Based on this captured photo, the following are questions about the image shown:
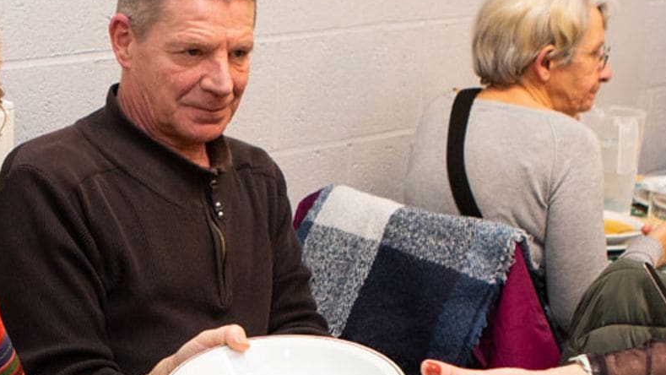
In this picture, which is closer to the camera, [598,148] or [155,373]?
[155,373]

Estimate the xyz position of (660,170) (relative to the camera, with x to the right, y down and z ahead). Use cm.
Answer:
(107, -6, 438)

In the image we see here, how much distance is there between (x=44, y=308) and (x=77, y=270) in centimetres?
8

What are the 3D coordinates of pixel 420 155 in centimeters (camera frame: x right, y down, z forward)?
(19, -7, 296)

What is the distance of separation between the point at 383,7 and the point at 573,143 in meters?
0.68

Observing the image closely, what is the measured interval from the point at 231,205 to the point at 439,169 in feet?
2.51

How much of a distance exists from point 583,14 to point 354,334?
3.27 ft

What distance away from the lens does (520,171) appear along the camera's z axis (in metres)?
2.83

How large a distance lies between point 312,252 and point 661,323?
28.4 inches

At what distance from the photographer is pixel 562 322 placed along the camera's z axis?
2.85 metres

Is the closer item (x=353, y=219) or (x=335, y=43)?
(x=353, y=219)

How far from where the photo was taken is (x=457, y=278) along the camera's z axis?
2.41m

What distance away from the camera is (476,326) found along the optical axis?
7.89 ft

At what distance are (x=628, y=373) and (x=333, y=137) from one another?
1836 millimetres

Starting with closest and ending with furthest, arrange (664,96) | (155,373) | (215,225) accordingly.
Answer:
1. (155,373)
2. (215,225)
3. (664,96)

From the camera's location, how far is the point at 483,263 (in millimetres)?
2391

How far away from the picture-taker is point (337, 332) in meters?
2.55

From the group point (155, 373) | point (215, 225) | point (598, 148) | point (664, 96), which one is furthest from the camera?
point (664, 96)

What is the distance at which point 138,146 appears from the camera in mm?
2200

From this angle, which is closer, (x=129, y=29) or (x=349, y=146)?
(x=129, y=29)

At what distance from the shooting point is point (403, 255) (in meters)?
2.48

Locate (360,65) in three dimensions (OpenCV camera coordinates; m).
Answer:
(0.07, -0.29, 3.24)

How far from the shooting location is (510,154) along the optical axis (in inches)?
112
